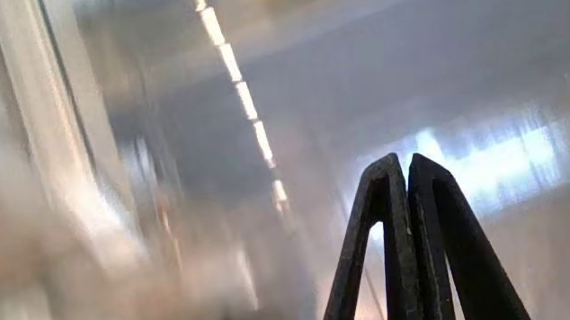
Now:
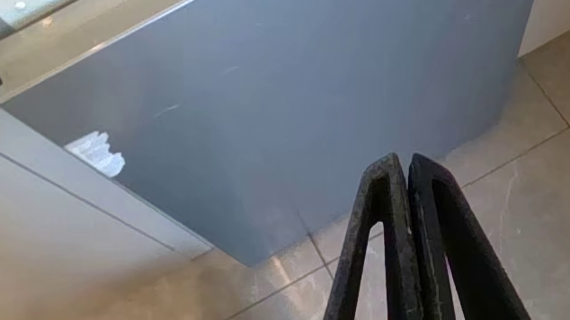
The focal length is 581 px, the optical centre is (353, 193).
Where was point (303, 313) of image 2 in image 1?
[318, 276]
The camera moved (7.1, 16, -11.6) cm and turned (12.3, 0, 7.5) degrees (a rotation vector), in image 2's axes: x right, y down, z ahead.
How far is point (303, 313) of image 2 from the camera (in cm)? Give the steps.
Match in image 1: (318, 276)
Lens distortion: small
With the camera's turn undone = (318, 276) rotated by (-12.3, 0, -7.5) degrees = (336, 413)
Shift in y = 413 - 313 = 100 px
Pixels from centre = 413 - 193 = 220 px
Depth = (focal length × move down - pixels from centre × move ahead) / shift = (581 × 16 - 220 × (-11.6)) / 100 = (9296 - (-2552)) / 100 = 11848 / 100 = 118.5 cm
